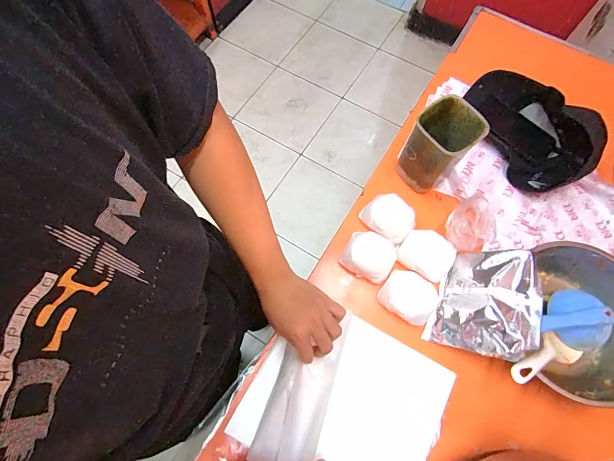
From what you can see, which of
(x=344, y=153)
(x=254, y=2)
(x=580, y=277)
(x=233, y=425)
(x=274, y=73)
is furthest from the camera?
(x=254, y=2)

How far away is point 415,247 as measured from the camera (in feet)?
1.926

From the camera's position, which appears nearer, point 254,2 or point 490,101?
point 490,101

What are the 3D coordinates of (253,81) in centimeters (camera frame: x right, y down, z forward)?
(-29.2, -80.8, 181.9)

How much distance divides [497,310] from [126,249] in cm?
49.1

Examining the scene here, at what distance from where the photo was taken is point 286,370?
19.59 inches

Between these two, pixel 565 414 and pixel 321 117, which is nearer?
pixel 565 414

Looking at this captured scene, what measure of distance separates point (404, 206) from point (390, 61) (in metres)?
1.588

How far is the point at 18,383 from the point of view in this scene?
174mm

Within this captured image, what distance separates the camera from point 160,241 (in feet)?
0.886

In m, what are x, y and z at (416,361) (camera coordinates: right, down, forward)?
(0.180, 0.214, 0.547)

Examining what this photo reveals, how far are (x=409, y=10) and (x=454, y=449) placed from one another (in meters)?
2.268

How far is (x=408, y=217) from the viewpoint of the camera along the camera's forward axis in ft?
1.932

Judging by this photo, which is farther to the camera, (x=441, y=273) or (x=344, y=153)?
(x=344, y=153)

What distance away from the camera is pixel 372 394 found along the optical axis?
0.544m

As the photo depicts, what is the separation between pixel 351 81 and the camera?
1788 millimetres

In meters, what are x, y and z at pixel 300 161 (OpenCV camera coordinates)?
(-0.031, -0.328, 1.604)

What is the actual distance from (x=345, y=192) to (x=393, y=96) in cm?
63.8

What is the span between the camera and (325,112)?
67.61 inches

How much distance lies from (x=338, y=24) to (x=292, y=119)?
2.302ft

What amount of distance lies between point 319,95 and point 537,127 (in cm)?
122.5

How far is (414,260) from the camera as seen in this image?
1.913 feet

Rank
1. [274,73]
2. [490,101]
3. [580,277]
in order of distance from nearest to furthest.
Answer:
[580,277] < [490,101] < [274,73]
